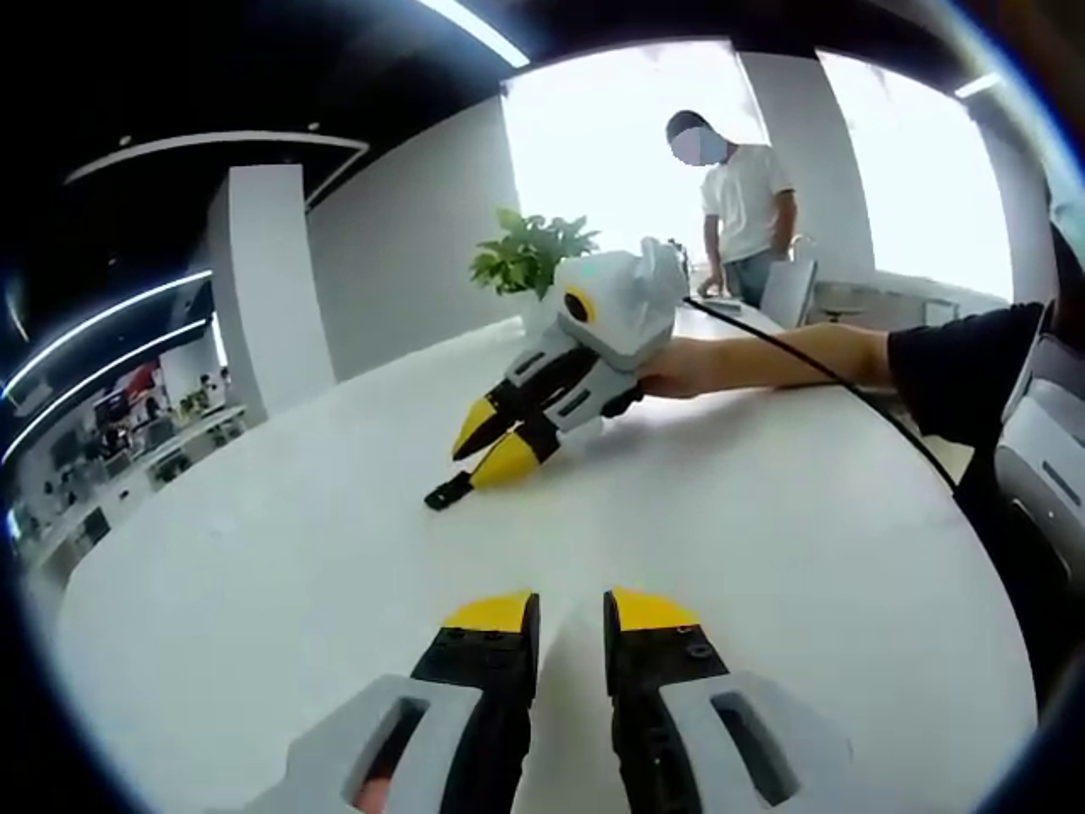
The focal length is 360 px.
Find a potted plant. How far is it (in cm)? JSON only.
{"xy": [534, 255], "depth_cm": 82.4}
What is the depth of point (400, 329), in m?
2.675
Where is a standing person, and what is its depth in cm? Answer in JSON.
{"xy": [746, 195], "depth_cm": 106.6}
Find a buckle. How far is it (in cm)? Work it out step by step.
Pixel: (448, 494)
Endpoints: (428, 506), (471, 477)
Size in pixels = sqrt((471 - 428)^2 + (506 - 477)^2) = 52 px
True size: about 3.7 cm
Depth = focal length * true size / size in pixels = 360 * 3.7 / 52 = 25.6 cm
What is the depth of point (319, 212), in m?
2.447
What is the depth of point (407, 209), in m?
2.224
